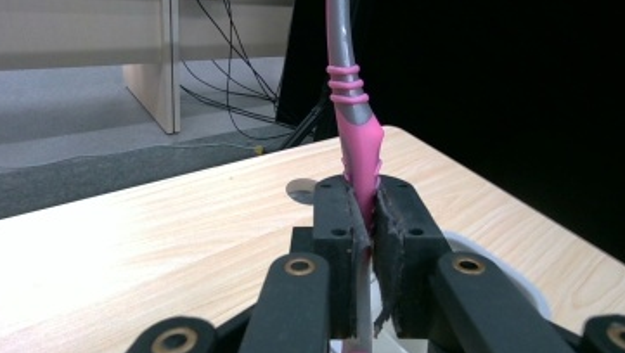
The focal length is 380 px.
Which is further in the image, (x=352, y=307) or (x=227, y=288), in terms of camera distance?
(x=227, y=288)

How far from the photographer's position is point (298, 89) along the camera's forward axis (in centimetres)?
166.5

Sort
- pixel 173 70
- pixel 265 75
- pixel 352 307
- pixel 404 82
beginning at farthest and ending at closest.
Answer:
pixel 265 75
pixel 173 70
pixel 404 82
pixel 352 307

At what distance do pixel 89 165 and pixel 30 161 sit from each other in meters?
0.18

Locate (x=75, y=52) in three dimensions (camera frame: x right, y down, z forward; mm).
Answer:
(-796, -417, 1291)

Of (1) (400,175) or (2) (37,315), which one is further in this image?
(1) (400,175)

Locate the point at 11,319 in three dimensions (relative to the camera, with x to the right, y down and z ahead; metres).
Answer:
(-0.195, 0.093, 0.249)

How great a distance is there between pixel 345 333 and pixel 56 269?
0.948 ft

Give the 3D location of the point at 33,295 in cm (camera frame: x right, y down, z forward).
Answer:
(-19.2, 8.2, 26.5)

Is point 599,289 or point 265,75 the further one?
point 265,75

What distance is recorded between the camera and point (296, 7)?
154.7 centimetres

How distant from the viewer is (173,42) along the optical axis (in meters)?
1.45

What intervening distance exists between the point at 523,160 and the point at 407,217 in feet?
3.25

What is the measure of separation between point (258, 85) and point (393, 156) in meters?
1.73

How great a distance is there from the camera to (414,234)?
0.08 metres

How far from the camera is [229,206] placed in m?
0.38

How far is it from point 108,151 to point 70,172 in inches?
6.86

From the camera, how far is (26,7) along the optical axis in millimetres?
1151

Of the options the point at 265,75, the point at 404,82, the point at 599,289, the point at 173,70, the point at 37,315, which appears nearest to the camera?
the point at 37,315

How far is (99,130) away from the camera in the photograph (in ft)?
5.21

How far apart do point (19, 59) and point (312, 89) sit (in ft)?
3.28

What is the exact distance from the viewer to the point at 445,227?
0.41m

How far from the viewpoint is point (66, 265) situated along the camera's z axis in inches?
11.39
